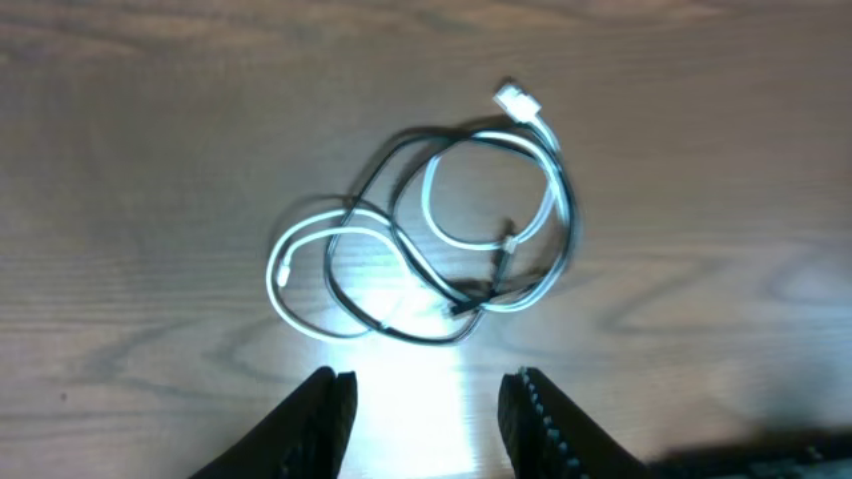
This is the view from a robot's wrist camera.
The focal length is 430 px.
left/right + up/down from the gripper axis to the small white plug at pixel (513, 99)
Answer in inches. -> You'd move 2.2 in right and 1.2 in up.
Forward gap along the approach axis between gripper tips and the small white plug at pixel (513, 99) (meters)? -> It's 0.227 m.
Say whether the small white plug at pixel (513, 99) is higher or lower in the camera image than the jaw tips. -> In the camera image, the small white plug at pixel (513, 99) appears higher than the jaw tips.
